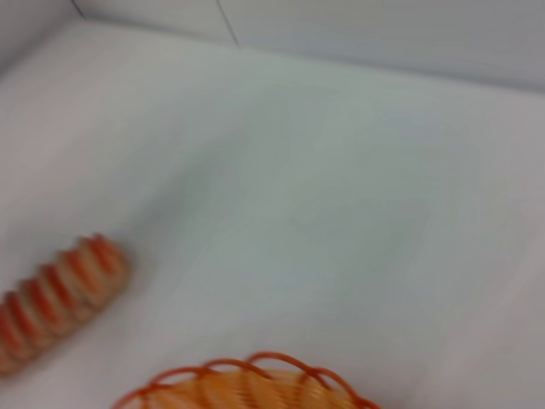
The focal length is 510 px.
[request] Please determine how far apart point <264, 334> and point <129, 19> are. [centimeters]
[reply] 58.6
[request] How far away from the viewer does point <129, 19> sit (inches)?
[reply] 30.2
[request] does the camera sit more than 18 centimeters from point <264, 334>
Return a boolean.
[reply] True
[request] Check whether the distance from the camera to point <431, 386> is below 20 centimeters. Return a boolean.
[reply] False
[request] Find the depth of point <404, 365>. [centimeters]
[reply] 31.0
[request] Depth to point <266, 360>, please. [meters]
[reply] 0.345
